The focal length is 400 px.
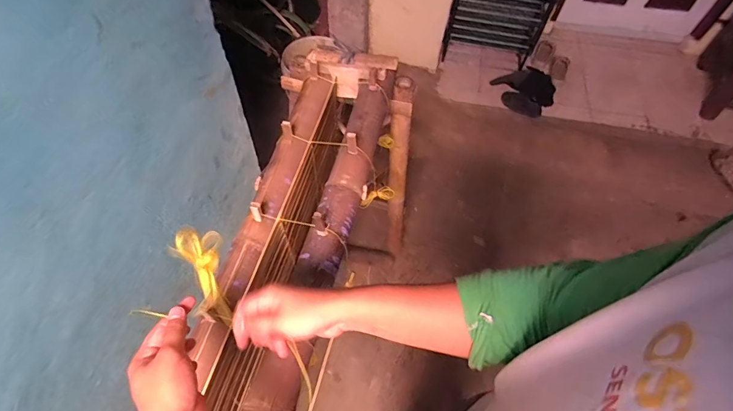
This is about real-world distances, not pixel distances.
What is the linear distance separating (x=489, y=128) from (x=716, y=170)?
39.92 inches

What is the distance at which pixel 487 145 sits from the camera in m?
1.972

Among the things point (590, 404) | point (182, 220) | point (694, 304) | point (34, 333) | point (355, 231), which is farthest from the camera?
point (355, 231)

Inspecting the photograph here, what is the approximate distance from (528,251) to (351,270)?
0.766m

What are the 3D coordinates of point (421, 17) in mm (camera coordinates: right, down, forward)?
(286, -975, 2049)

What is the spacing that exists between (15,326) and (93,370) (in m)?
0.236

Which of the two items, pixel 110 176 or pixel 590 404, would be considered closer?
pixel 590 404

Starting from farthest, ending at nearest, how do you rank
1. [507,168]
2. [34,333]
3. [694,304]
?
[507,168] > [34,333] > [694,304]

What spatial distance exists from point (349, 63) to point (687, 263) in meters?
0.766

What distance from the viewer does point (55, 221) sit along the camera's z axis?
62.4 cm

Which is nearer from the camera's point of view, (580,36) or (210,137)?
(210,137)

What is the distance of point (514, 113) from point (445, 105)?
0.367 metres

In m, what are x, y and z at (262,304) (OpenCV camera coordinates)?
(-0.125, 0.119, 0.478)

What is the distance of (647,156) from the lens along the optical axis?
74.90 inches

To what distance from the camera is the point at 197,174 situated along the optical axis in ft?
3.253

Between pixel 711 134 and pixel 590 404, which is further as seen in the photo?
pixel 711 134

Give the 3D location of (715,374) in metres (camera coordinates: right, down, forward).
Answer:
(0.176, 0.086, 0.205)

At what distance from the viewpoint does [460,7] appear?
2073 mm

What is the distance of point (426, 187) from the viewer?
5.945 ft

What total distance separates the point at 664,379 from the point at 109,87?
796 mm

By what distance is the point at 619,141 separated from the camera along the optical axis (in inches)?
77.36

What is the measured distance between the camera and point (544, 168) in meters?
1.922

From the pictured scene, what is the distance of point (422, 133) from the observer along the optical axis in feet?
6.418
